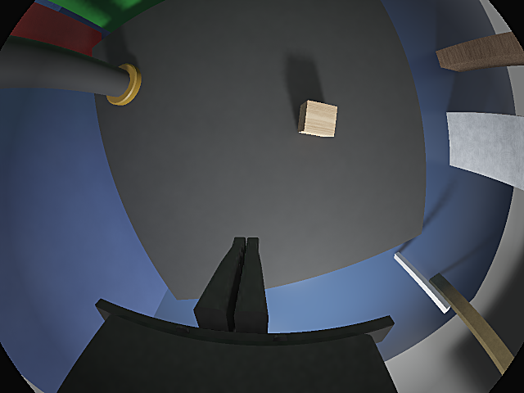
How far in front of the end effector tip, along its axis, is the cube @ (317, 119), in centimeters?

16.8 centimeters.

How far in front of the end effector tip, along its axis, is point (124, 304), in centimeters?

11.8 centimeters.

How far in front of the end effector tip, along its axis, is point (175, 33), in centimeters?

20.0 centimeters.

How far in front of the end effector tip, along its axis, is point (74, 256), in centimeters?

7.0 centimeters.

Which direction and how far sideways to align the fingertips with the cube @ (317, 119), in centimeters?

Right 9.4 centimeters.

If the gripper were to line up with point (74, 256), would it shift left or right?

Left.

